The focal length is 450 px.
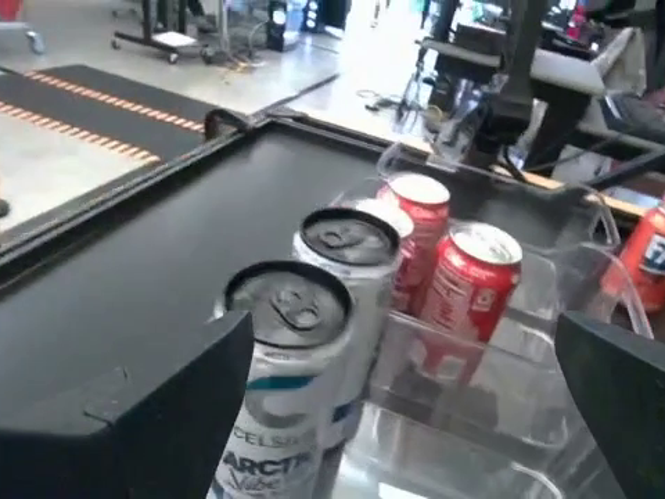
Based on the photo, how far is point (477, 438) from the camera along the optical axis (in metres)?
0.33

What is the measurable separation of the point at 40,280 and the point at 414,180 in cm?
33.4

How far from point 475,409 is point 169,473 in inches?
11.98

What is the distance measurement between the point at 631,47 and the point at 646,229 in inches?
84.65

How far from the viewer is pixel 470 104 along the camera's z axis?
0.71 metres

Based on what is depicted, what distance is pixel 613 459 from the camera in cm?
8.2

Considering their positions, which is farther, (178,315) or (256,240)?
(256,240)

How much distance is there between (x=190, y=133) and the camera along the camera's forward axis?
279.7 centimetres

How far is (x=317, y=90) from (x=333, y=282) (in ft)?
13.33

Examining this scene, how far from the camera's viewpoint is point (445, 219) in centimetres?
37.5

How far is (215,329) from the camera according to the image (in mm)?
95

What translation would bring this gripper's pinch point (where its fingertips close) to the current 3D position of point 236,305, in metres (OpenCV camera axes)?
(-0.057, 0.002, 0.072)

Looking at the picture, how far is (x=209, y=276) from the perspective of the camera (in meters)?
0.44

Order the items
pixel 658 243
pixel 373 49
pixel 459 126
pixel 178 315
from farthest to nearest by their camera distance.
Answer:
pixel 373 49, pixel 459 126, pixel 658 243, pixel 178 315

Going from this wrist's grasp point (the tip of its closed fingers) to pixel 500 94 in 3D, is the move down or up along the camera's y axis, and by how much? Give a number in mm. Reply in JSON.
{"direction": "up", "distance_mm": 250}

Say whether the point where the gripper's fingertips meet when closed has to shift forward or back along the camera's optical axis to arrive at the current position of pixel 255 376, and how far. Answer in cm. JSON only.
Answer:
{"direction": "forward", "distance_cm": 6.2}

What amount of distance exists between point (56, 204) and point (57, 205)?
0.044 feet

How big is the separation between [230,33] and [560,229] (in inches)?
184.14

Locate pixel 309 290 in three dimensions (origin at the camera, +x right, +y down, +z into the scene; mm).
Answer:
(-9, 17, 194)

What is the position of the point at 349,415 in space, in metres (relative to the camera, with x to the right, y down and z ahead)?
(0.011, 0.106, 0.286)

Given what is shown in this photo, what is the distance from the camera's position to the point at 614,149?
106.0cm

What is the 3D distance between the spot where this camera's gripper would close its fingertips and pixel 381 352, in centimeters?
23.9

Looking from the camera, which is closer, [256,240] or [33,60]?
[256,240]

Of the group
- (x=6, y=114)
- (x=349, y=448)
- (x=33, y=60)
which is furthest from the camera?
(x=33, y=60)

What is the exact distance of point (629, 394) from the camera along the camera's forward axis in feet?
0.25

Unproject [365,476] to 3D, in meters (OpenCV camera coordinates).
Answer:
(0.022, 0.149, 0.292)
